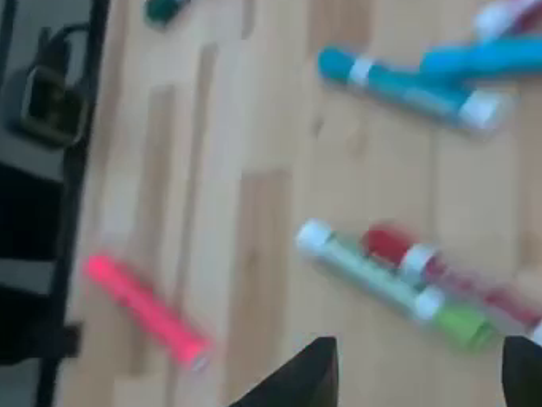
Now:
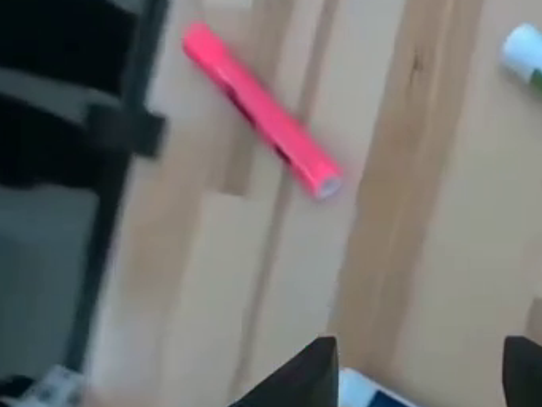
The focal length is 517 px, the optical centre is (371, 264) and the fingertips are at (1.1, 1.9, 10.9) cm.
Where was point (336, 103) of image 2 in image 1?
[199, 297]
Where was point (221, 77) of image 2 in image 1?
[116, 289]
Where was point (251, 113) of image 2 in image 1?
[140, 313]
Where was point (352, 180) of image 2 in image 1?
[219, 353]
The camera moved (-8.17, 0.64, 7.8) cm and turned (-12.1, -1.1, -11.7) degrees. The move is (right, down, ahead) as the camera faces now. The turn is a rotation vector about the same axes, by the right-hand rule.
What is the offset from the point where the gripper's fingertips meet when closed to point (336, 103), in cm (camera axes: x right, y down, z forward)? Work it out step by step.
Match in image 1: (199, 297)
Lens distortion: small
Without the rotation = (199, 297) rotated by (12.1, 1.1, 11.7) degrees = (215, 153)
Shift in x = 215 − 336 = -121 px
Pixels from centre = 215 − 371 = -156 px
Depth = (focal length × move right − pixels from centre × move ahead) ÷ shift = (517 × (-8.17) − (-156) × 7.8) ÷ (-121) = (-4223.89 − (-1216.8)) ÷ (-121) = -3007.09 ÷ (-121) = 24.9 cm
Right of the camera = (x − centre x) × depth ÷ focal length = (336 − 371) × 24.9 ÷ 517 = -1.7 cm
Down from the camera = (y − centre y) × depth ÷ focal length = (103 − 264) × 24.9 ÷ 517 = -7.8 cm
From the fingertips = (right, down, depth) − fingertips = (-1.7, -7.8, 24.9) − (1.1, 1.9, 10.9) = (-2.8, -9.7, 14.0) cm
Between the fingers? no
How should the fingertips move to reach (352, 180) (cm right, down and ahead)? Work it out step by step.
Match in image 1: (219, 353)
Lens distortion: small
Without the rotation = (219, 353) rotated by (12.1, 1.1, 11.7) degrees = (227, 212)
Shift in x = 227 − 352 = -125 px
Pixels from centre = 227 − 371 = -144 px
Depth = (focal length × move right − pixels from centre × move ahead) ÷ shift = (517 × (-8.17) − (-144) × 7.8) ÷ (-125) = (-4223.89 − (-1123.2)) ÷ (-125) = -3100.69 ÷ (-125) = 24.8 cm
Right of the camera = (x − centre x) × depth ÷ focal length = (352 − 371) × 24.8 ÷ 517 = -0.9 cm
Down from the camera = (y − centre y) × depth ÷ focal length = (180 − 264) × 24.8 ÷ 517 = -4.0 cm
From the fingertips = (right, down, depth) − fingertips = (-0.9, -4.0, 24.8) − (1.1, 1.9, 10.9) = (-2.0, -5.9, 13.9) cm
Between the fingers? no
